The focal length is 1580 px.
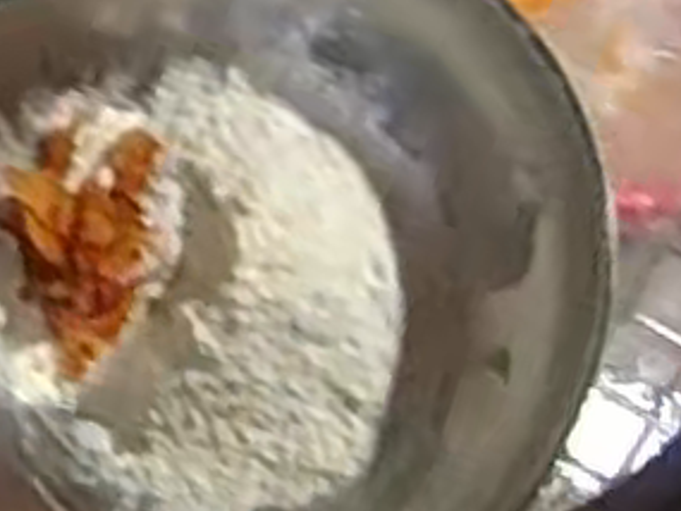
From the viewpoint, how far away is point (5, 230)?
43.8cm

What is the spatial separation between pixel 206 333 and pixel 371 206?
5.7cm

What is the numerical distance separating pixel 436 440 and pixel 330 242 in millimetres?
58

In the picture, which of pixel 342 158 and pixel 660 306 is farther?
pixel 660 306

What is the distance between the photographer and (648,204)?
47.40 inches

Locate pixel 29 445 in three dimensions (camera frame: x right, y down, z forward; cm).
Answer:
(-8.5, 5.2, 42.9)

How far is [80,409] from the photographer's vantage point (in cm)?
43.2

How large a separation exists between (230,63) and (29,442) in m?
0.120

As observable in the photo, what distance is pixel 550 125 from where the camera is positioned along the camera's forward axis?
1.345 feet

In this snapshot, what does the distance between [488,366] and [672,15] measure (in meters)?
0.913

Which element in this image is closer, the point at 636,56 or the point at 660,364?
the point at 636,56

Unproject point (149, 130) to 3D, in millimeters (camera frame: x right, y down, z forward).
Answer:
(-54, -35, 441)

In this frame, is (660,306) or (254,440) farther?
(660,306)

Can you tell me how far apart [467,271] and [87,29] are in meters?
0.123

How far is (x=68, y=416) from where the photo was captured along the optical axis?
0.432 metres

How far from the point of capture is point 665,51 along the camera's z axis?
1.277 meters

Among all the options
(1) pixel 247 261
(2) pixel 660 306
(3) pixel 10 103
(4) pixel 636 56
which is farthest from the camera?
(2) pixel 660 306

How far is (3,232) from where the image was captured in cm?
43.8

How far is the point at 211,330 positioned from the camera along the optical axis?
0.404 metres

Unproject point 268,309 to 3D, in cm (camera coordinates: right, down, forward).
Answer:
(-1.8, 1.4, 40.6)

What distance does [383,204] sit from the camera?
43.5cm

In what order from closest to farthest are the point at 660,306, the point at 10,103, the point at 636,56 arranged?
1. the point at 10,103
2. the point at 636,56
3. the point at 660,306

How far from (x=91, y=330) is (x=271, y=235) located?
61 millimetres
